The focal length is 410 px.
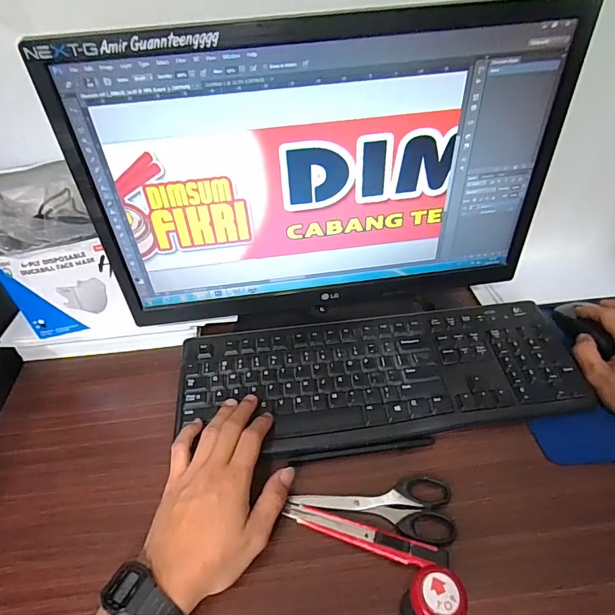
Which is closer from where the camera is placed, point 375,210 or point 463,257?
point 375,210

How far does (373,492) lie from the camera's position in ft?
1.256

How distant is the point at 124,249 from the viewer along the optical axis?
1.305 feet

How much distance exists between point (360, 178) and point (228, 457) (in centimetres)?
28.1

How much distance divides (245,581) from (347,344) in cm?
25.4

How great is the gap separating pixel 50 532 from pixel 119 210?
0.302m

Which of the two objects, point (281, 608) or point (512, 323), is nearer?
point (281, 608)

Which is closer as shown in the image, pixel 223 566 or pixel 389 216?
pixel 223 566

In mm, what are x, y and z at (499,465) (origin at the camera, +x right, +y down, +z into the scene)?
(185, 153, 398)

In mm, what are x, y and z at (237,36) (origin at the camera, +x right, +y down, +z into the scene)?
(-52, -200, 301)

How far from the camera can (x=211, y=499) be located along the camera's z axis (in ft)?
1.116

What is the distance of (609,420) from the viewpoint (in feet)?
1.401

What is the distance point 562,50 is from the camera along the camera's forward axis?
33.5cm

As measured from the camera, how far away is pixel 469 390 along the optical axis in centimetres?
44.1

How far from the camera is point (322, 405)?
43.5cm

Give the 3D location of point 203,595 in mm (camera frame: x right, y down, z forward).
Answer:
(-79, 219, 312)

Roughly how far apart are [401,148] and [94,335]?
0.415m

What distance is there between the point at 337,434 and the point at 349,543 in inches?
3.91

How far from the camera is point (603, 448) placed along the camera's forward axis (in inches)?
16.12

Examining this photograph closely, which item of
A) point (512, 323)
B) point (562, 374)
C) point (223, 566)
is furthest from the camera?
point (512, 323)

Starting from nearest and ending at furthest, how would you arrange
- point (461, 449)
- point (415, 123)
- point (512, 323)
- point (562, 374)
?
1. point (415, 123)
2. point (461, 449)
3. point (562, 374)
4. point (512, 323)

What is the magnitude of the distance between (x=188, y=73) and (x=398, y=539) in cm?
41.3

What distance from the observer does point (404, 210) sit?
0.412 meters
